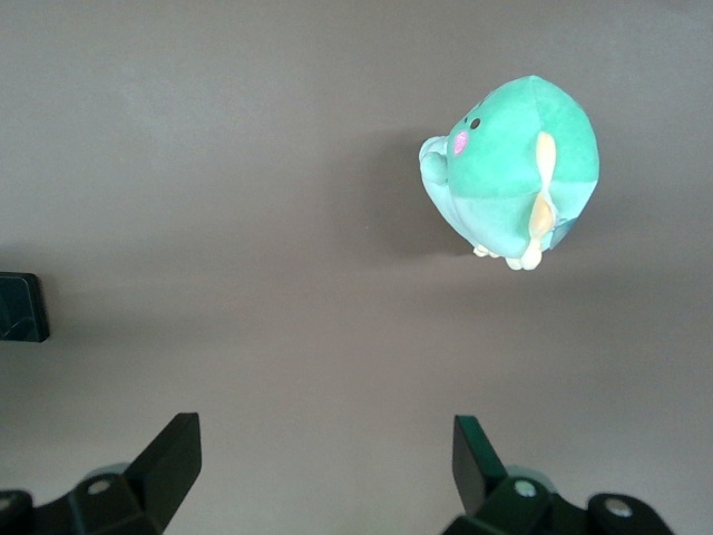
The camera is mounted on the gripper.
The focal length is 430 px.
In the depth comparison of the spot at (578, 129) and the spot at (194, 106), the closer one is the spot at (578, 129).
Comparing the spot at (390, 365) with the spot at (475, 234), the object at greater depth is the spot at (390, 365).
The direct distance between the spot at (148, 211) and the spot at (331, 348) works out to 25.9 cm.
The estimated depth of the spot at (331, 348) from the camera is 51.4 cm.
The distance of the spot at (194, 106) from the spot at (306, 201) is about 15.1 cm.
